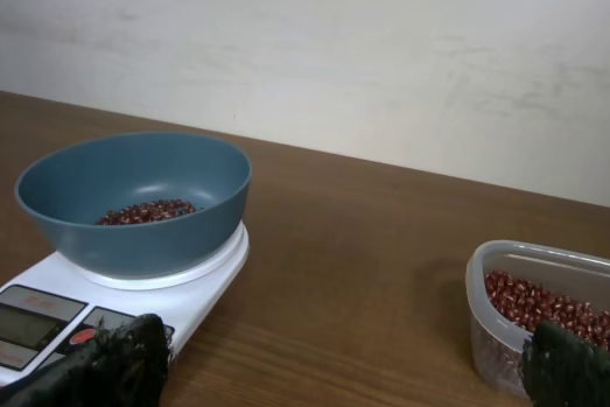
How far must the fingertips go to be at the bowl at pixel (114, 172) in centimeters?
Around 35.3 cm
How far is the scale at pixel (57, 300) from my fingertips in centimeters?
Around 29.6 cm
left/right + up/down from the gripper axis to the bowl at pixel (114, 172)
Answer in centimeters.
Left 22.8 cm and down 5.5 cm
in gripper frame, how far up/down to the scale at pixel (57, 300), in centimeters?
Down 11.8 cm
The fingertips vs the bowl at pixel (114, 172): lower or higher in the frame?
Lower
